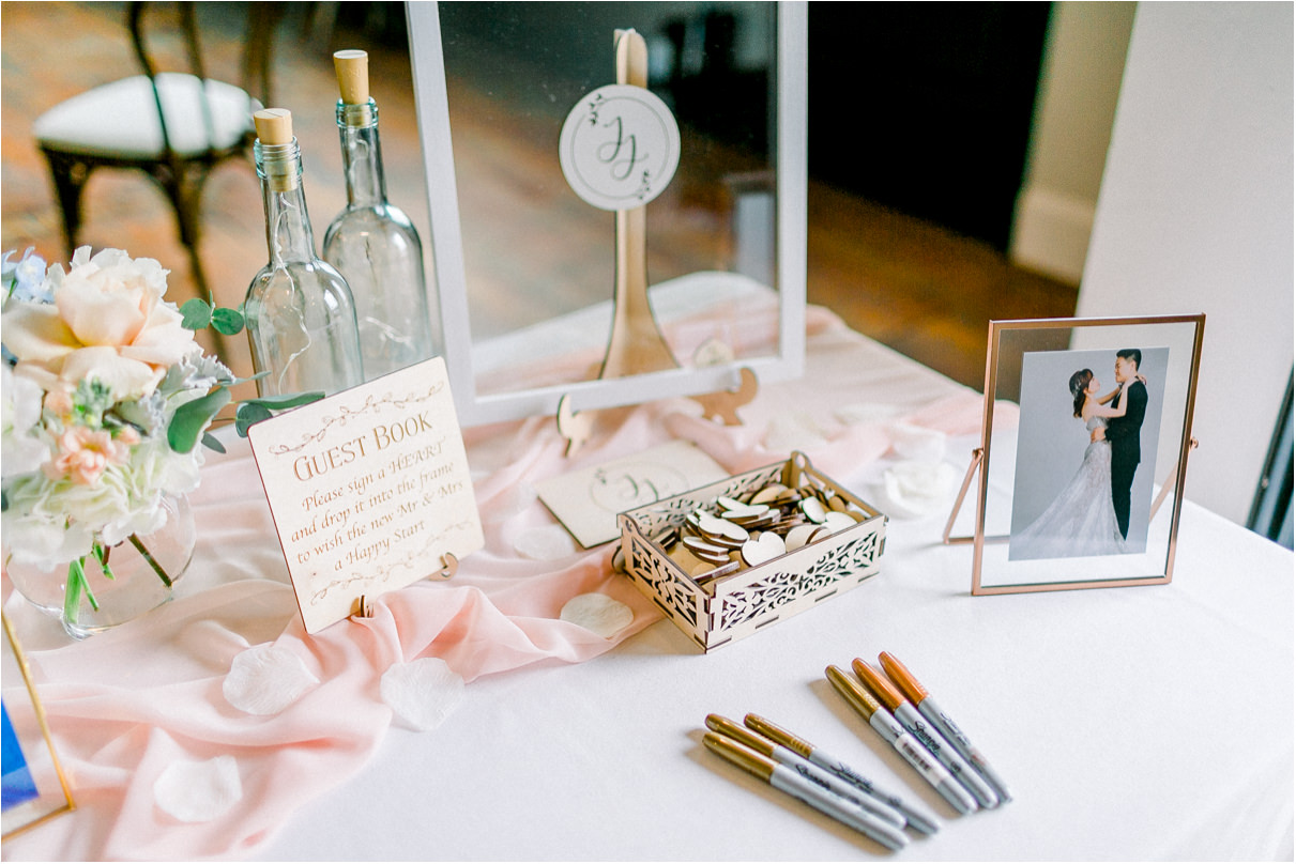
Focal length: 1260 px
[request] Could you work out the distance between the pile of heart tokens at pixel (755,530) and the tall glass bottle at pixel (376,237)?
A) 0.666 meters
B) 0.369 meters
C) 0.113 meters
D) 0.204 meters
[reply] B) 0.369 meters
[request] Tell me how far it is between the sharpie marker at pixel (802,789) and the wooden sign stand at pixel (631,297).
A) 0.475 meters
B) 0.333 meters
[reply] A) 0.475 meters
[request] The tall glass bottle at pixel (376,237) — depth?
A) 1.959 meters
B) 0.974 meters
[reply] B) 0.974 meters
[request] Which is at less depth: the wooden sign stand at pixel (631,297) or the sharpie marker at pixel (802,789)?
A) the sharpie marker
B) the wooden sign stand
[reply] A) the sharpie marker
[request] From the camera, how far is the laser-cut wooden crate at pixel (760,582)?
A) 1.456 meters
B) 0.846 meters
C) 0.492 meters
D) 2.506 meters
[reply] B) 0.846 meters
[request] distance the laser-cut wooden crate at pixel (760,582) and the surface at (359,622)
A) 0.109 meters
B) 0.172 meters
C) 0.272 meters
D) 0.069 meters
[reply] C) 0.272 meters
